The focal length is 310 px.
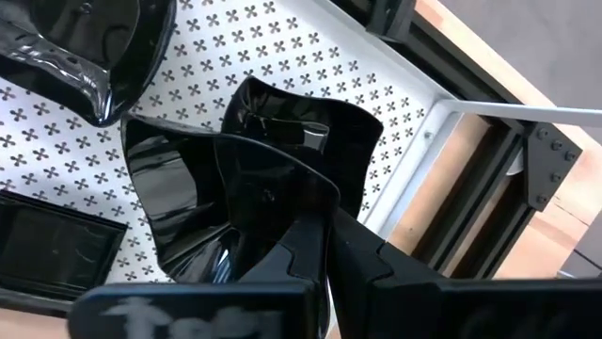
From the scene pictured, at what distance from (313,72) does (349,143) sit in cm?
5.8

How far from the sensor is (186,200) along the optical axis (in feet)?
0.405

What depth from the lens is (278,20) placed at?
183 mm

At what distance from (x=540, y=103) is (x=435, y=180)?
0.362 feet

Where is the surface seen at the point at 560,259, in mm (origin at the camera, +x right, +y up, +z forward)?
(268, -94, 311)

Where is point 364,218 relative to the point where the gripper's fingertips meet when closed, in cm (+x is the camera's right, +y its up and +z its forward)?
(3.9, -2.0, 12.4)

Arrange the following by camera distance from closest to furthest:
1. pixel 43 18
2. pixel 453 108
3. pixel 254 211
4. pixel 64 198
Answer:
pixel 254 211
pixel 43 18
pixel 64 198
pixel 453 108

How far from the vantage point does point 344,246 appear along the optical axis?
0.076 meters

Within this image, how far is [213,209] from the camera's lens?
125mm

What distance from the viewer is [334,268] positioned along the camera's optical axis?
0.088 m

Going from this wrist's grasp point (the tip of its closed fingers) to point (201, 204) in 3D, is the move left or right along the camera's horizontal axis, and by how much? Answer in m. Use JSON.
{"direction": "left", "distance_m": 0.050}

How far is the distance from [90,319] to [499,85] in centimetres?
25.6

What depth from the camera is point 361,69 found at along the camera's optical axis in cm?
20.4

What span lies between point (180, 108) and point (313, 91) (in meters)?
0.083

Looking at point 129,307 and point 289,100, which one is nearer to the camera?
point 129,307

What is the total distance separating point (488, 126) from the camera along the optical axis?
0.244 metres

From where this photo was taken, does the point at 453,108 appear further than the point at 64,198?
Yes

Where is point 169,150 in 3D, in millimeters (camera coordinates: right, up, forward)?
(-51, 7, 120)

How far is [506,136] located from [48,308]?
1.071 feet

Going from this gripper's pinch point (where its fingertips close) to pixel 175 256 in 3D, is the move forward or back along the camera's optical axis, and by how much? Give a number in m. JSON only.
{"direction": "forward", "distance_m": 0.018}

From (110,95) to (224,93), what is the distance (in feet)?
0.198

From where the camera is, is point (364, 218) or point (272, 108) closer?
point (272, 108)

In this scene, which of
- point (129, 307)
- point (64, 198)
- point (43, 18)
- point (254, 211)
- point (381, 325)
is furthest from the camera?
point (64, 198)

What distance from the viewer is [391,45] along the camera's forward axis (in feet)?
0.634

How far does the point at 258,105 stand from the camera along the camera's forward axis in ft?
0.512

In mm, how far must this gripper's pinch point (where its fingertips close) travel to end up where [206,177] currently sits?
52

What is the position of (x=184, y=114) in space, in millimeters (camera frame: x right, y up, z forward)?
(-68, 32, 182)
